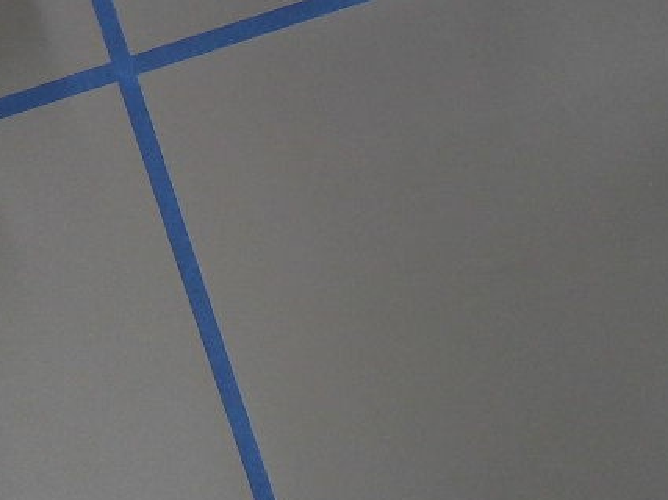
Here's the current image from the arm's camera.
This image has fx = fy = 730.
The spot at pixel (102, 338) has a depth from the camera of 0.359 m.
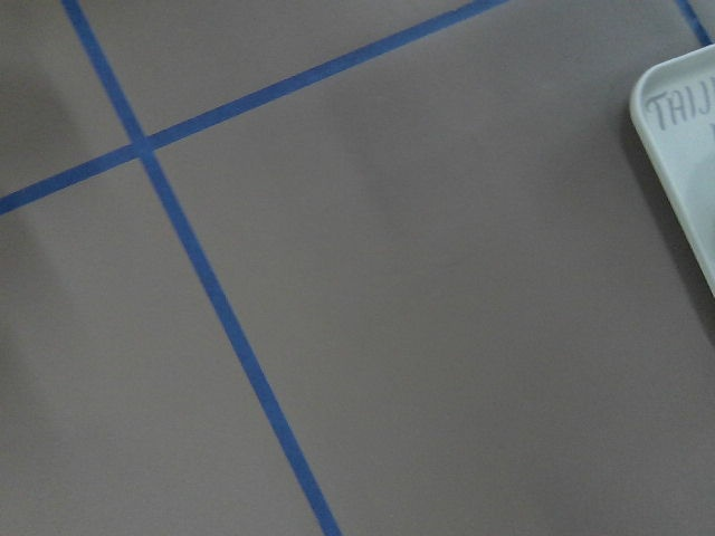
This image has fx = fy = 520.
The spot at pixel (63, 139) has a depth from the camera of 0.318 m.
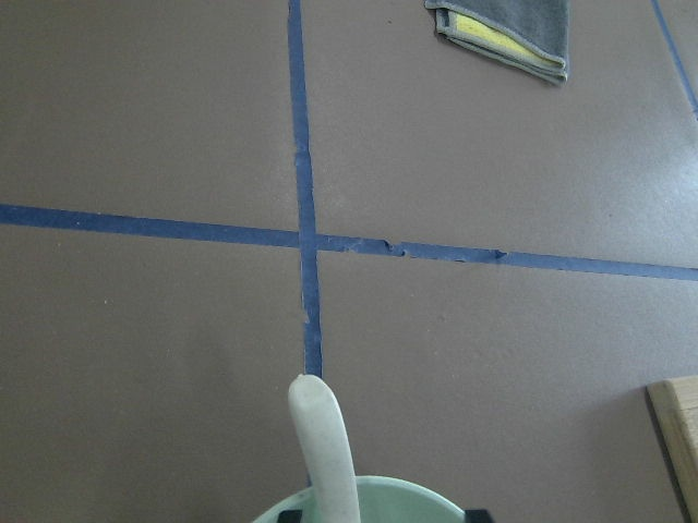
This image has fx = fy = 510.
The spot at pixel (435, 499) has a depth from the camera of 0.194 m.
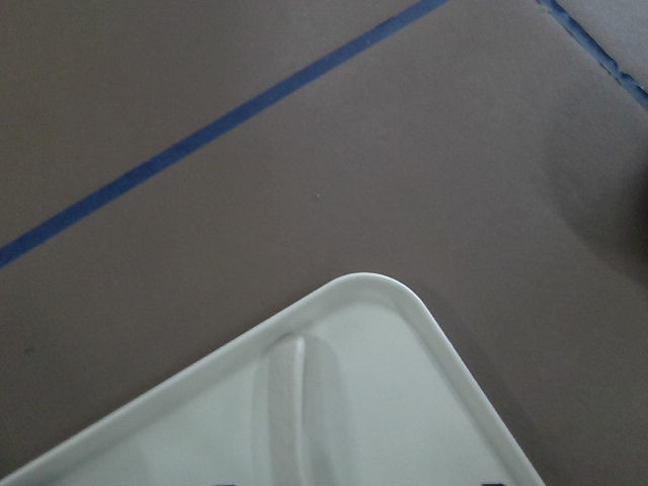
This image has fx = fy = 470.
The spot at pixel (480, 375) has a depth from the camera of 0.231 m.
